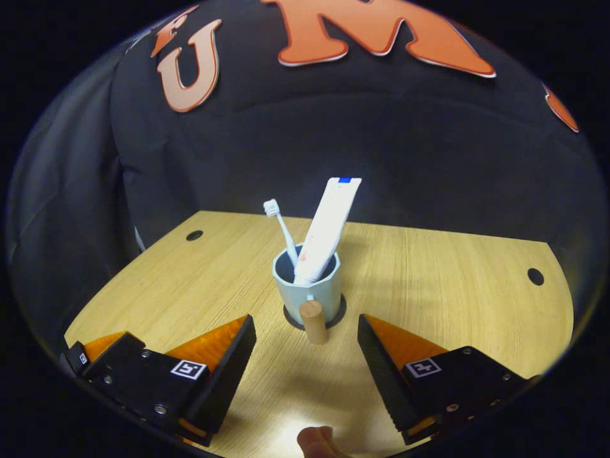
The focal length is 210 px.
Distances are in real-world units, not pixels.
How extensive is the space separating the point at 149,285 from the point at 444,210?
74.3 cm

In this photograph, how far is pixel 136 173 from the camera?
517 millimetres

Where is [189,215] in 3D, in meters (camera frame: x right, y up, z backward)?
(-0.411, 0.055, -0.641)

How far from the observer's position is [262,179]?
500 millimetres

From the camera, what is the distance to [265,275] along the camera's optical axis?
40.7cm

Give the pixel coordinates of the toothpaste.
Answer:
[328, 229]

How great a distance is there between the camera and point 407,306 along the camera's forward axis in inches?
11.54

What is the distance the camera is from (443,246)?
40.3cm

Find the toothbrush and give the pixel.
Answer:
(290,241)

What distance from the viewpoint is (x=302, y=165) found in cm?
42.4

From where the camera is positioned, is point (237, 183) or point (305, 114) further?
point (237, 183)

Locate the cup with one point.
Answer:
[307, 289]

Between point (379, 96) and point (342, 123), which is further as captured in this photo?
point (342, 123)

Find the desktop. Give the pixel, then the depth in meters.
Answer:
(454, 280), 0.315 meters

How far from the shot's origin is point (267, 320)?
11.99 inches

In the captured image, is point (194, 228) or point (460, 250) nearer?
point (460, 250)

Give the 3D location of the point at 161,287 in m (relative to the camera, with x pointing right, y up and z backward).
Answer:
(-0.352, -0.161, -0.385)

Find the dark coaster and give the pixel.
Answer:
[340,311]

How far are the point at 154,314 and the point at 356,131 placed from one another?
58.9 cm

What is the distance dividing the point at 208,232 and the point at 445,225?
66.6cm

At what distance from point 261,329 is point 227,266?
212 millimetres

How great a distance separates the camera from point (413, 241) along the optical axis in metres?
0.437
